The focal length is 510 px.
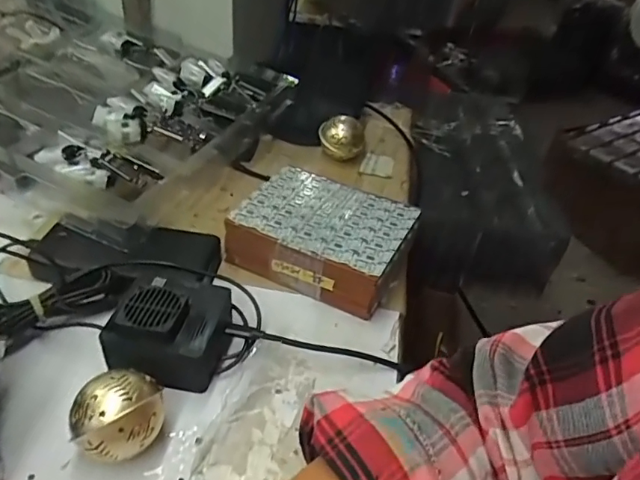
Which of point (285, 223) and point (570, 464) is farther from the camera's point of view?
point (285, 223)

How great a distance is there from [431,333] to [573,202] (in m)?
0.704

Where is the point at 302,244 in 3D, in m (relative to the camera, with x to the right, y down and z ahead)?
(-0.015, 0.004, 0.445)

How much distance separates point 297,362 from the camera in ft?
1.328

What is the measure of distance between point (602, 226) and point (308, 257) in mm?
1368

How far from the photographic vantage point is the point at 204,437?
351 mm

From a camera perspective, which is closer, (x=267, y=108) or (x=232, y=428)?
(x=232, y=428)

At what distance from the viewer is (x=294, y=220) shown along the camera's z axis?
464 millimetres

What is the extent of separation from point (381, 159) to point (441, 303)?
417 mm

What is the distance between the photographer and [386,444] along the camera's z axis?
27.3 centimetres

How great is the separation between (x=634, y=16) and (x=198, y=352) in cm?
279.5

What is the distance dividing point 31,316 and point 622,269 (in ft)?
5.607

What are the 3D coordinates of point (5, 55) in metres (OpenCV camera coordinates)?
(-0.376, -0.220, 0.613)

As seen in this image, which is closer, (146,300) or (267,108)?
(146,300)

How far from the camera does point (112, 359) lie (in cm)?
37.1

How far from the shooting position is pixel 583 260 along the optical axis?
1597mm

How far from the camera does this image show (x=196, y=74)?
0.665 metres

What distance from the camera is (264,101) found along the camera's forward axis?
0.678 m

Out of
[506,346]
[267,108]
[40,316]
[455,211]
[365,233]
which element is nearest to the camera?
[506,346]

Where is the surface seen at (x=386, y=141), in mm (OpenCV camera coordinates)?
(93, -137, 714)

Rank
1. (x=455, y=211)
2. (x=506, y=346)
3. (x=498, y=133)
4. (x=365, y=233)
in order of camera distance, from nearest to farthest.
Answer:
(x=506, y=346), (x=365, y=233), (x=455, y=211), (x=498, y=133)

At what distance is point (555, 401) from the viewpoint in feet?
0.865

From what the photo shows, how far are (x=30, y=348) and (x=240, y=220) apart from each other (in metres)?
0.194
